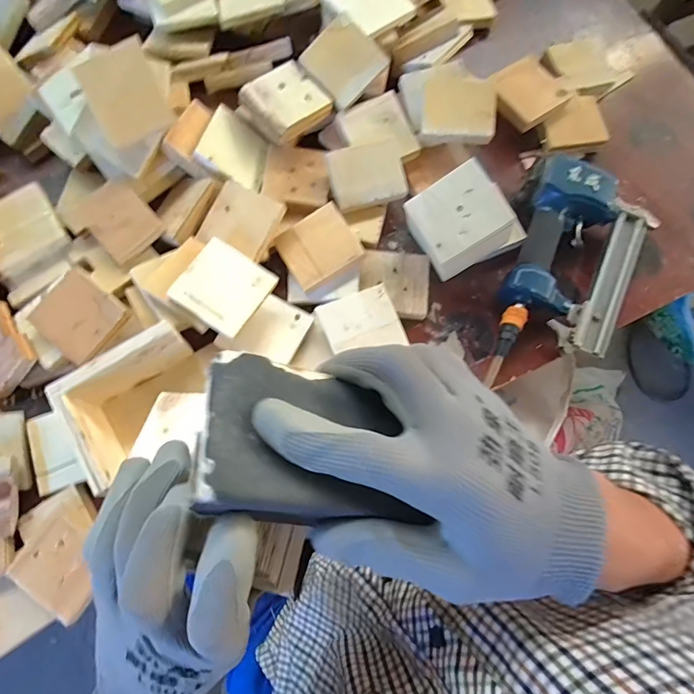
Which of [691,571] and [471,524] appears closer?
[471,524]

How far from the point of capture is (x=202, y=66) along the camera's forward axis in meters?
0.596

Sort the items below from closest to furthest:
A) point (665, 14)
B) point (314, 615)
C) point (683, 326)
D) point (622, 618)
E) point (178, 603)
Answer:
point (178, 603) < point (622, 618) < point (314, 615) < point (683, 326) < point (665, 14)

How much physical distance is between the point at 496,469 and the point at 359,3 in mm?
658

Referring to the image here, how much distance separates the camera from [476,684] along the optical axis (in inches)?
8.57

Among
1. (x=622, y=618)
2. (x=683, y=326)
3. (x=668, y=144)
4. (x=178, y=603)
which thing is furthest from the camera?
(x=683, y=326)

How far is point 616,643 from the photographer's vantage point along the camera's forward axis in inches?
7.82

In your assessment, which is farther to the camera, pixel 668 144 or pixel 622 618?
pixel 668 144

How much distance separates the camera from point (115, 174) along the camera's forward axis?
53.4 centimetres

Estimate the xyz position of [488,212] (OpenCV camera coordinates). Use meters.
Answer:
(0.152, -0.143, 0.508)

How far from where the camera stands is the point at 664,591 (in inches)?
9.61

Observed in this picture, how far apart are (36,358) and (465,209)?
0.527 meters

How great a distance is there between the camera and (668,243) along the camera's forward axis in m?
0.628

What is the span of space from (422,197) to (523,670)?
18.59 inches

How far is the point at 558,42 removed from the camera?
2.337 feet

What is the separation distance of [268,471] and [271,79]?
56.7cm

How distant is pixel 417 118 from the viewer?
1.986ft

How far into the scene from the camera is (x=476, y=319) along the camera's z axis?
0.573 m

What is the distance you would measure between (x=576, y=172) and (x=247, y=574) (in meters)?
0.601

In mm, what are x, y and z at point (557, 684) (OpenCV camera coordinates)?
(95, 156, 187)

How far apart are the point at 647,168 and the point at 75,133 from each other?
0.769 meters

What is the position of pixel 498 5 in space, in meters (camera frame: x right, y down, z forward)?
(0.223, -0.513, 0.739)

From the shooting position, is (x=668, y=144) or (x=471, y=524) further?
(x=668, y=144)
